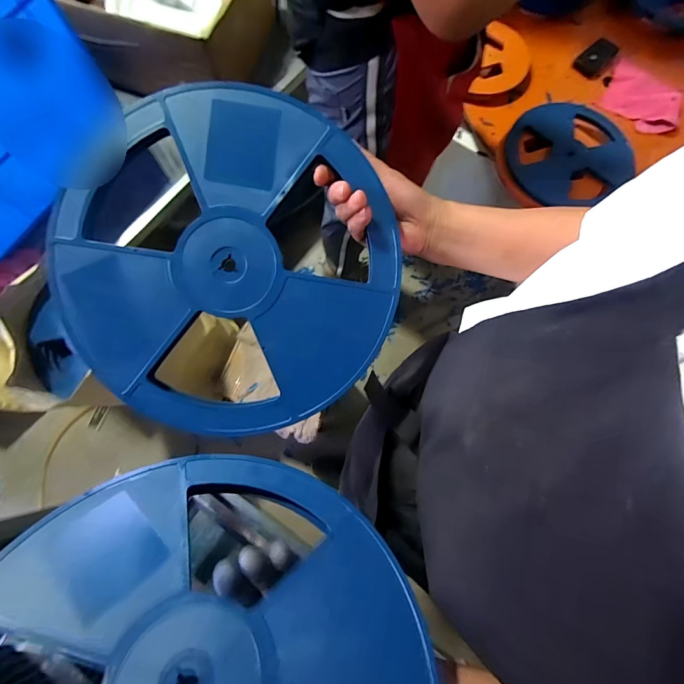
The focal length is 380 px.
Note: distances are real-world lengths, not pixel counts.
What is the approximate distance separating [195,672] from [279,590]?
2.70 inches

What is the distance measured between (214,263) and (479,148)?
0.997 metres

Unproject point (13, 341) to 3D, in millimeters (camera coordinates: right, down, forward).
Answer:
(-702, -1, 802)

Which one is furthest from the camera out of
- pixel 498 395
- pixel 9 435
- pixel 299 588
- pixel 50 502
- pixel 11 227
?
pixel 9 435

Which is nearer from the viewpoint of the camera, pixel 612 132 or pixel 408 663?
pixel 408 663

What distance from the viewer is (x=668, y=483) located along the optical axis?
0.170 metres

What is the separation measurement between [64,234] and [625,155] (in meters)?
1.161

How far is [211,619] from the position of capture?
264 millimetres

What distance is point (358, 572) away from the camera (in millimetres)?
304

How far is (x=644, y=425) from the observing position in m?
0.185

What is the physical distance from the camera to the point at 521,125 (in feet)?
3.099

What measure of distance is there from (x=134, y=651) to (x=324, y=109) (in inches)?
31.12

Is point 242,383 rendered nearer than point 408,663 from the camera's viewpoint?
No

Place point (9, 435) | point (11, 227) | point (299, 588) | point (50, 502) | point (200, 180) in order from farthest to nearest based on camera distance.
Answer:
point (9, 435) → point (50, 502) → point (11, 227) → point (200, 180) → point (299, 588)

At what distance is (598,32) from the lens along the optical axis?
1.030 meters

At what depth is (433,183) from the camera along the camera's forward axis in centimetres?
116.4

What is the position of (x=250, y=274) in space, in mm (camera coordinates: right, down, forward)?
(-87, -64, 359)

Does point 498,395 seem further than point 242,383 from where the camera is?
No

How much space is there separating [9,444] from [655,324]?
168.4cm

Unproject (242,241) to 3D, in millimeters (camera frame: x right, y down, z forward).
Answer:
(-94, -95, 353)

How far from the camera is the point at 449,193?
1177 millimetres

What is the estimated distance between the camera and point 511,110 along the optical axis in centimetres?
100.6

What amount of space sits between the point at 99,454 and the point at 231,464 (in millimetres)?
1231
